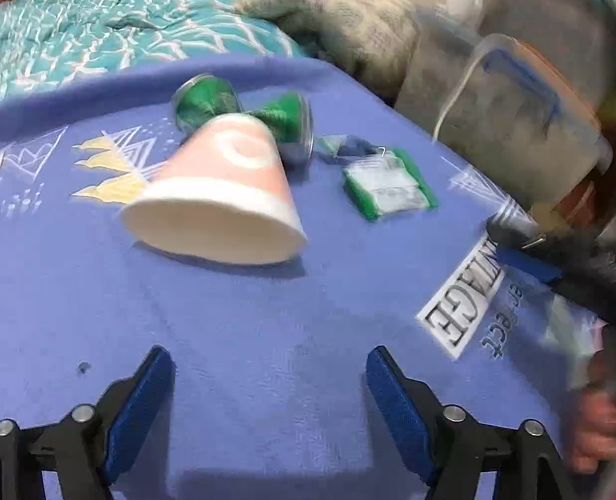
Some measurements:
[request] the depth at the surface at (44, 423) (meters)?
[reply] 0.072 meters
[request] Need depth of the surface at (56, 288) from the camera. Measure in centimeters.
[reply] 11.4 centimeters
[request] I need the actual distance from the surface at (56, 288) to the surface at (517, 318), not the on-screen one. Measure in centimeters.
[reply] 30.6 centimeters
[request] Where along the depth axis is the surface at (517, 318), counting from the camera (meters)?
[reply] 0.198 meters
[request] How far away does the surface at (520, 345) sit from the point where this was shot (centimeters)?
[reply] 18.0 centimeters
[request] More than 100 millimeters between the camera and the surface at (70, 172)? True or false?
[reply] true
